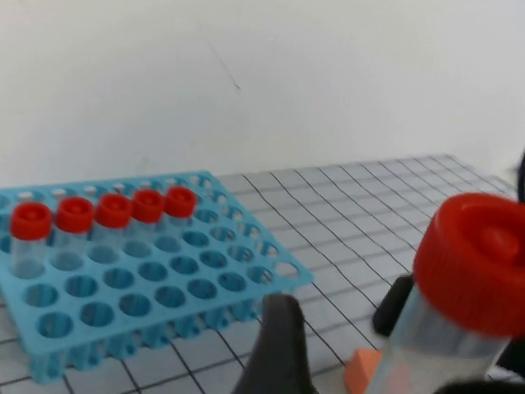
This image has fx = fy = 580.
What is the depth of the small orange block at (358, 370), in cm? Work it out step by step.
Physical size ≈ 4.3 cm
Edges: (348, 393), (369, 348)
Size in the image = √((369 - 348)² + (393 - 348)²) = 50 px
Depth = focal length × physical size / size in the image = 580 × 4.3 / 50 = 49.9 cm
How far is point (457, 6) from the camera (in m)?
0.823
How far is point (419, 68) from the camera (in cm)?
86.1
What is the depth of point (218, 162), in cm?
75.6
